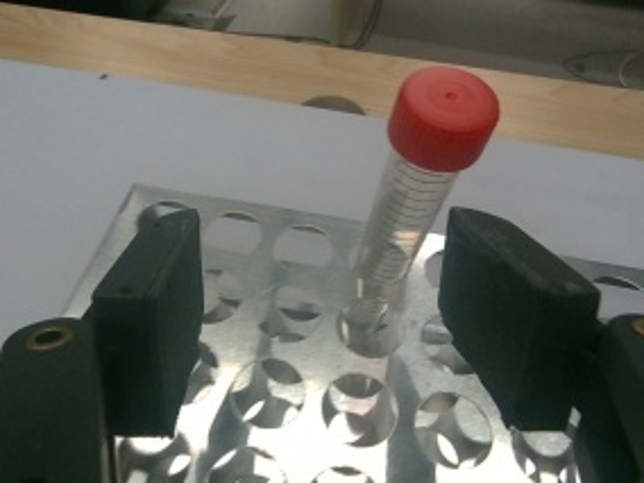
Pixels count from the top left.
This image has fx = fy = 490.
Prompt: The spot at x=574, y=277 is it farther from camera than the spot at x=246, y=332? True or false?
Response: false

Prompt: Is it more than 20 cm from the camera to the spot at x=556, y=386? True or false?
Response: false

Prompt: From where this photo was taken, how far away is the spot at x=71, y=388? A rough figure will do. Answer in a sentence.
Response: The depth is 6 cm.

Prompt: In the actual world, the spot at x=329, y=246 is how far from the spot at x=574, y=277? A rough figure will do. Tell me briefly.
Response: roughly 9 cm

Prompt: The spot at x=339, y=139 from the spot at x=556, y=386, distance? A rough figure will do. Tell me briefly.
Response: 23 cm

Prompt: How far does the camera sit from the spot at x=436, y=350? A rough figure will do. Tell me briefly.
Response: Depth: 14 cm.

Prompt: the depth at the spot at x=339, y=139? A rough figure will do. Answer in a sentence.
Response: It's about 30 cm away.

